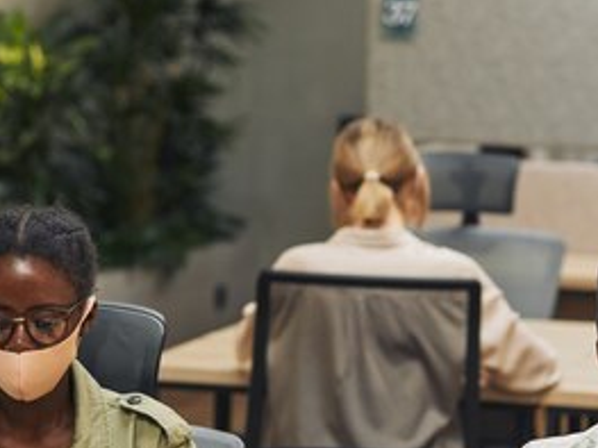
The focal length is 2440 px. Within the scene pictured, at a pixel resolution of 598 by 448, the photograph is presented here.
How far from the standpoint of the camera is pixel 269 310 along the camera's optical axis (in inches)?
159

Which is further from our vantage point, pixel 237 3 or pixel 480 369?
pixel 237 3

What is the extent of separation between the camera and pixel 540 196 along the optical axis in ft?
22.7

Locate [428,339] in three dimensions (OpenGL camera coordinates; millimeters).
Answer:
(212, -189, -3984)

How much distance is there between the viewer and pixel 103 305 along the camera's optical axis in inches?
129

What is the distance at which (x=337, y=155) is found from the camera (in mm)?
4355

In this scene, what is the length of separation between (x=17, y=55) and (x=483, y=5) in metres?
1.53

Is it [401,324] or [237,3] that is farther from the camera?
[237,3]

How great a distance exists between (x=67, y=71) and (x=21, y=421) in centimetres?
517

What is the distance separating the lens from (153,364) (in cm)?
326

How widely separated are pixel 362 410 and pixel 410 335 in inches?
5.9

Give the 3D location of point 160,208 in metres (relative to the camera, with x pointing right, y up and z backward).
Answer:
(-0.52, 0.06, -9.06)

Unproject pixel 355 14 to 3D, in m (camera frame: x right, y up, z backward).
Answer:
(0.22, 0.82, -9.61)

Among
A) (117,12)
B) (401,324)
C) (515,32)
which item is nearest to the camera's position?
(401,324)

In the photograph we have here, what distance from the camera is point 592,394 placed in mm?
4329

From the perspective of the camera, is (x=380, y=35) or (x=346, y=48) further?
(x=346, y=48)

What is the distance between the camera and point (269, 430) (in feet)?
13.4

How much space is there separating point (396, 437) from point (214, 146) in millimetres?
5163

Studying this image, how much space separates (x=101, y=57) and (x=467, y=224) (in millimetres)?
3007

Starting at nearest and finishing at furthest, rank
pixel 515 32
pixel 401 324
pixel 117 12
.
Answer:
pixel 401 324 < pixel 515 32 < pixel 117 12

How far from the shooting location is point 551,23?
7.02 m

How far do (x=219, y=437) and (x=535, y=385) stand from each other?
4.23 feet

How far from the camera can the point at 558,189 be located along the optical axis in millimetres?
6920
